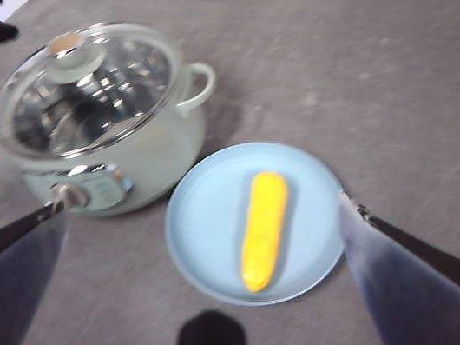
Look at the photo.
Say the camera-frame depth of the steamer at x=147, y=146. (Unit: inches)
About 16.6 inches from the camera.
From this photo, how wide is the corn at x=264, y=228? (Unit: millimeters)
About 37 millimeters across.
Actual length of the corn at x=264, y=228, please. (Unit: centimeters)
Estimated 12.9 centimeters.
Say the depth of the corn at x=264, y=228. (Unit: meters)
Approximately 0.403 meters.
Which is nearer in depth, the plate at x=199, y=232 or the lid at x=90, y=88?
Looks like the plate.
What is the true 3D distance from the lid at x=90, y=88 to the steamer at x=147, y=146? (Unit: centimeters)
19.2 centimeters
